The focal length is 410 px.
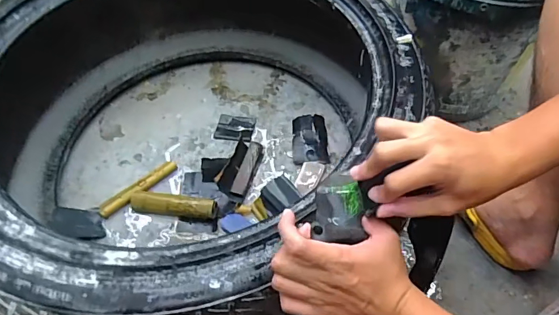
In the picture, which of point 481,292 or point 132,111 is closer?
point 481,292

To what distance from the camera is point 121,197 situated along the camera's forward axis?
0.709 metres

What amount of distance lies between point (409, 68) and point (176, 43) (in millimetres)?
561

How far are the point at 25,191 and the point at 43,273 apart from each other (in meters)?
0.362

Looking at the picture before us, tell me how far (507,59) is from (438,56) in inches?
4.32

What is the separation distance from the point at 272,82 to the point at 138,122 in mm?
282

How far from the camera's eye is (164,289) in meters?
0.386

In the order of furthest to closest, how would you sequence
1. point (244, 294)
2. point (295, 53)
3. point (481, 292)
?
point (295, 53) > point (481, 292) > point (244, 294)

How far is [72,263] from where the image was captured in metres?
0.402

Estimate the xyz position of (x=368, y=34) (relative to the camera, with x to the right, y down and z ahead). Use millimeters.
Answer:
(133, -182, 589)

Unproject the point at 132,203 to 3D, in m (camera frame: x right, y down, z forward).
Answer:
(-0.247, 0.076, 0.714)

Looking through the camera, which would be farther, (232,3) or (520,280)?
(232,3)

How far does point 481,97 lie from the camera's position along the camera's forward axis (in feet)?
2.344

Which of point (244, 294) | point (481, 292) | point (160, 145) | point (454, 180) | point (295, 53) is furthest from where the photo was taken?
point (295, 53)

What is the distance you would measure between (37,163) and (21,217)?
33.5 centimetres

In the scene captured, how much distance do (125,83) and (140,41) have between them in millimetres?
130

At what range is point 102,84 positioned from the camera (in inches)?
32.72

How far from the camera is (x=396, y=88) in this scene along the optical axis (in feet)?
1.693

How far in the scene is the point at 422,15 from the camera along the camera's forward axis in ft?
2.053

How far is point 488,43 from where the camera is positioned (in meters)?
0.600

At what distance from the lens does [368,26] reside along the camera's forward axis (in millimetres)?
597

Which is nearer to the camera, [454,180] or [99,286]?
[454,180]

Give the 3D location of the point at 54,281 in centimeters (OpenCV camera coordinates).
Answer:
(-20.4, 11.2, 39.5)
